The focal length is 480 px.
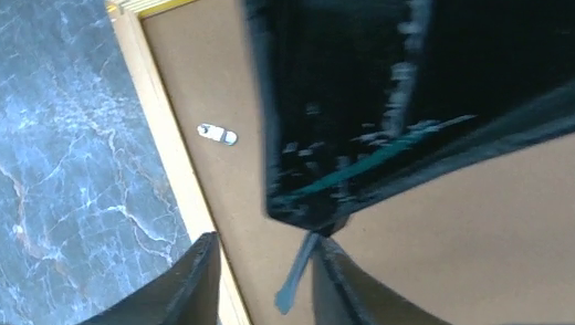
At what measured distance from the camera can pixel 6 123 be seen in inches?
11.50

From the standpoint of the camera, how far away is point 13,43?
29.6 centimetres

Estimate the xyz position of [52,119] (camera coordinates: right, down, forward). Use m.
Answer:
(-0.147, -0.026, 0.294)

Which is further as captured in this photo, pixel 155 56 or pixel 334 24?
pixel 155 56

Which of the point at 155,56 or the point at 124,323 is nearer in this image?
the point at 124,323

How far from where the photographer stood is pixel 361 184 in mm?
99

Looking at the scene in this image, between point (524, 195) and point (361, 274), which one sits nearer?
point (361, 274)

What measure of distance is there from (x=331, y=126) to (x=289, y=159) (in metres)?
0.013

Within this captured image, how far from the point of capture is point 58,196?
29.1 cm

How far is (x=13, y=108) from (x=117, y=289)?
0.426 feet

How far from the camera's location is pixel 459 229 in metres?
0.296

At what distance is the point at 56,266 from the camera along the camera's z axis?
288 mm

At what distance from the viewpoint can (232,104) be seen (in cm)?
29.3

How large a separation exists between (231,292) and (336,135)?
20.7 cm

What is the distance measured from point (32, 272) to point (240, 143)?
152mm

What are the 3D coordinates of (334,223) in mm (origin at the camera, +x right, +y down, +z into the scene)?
(11, 15, 117)

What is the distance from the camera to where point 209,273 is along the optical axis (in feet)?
0.393

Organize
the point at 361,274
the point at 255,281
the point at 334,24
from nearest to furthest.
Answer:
the point at 334,24 < the point at 361,274 < the point at 255,281

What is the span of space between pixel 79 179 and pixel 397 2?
267 millimetres

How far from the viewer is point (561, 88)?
0.072 metres

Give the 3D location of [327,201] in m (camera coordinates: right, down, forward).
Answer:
(0.009, 0.009, 0.106)

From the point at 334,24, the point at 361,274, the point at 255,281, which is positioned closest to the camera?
the point at 334,24
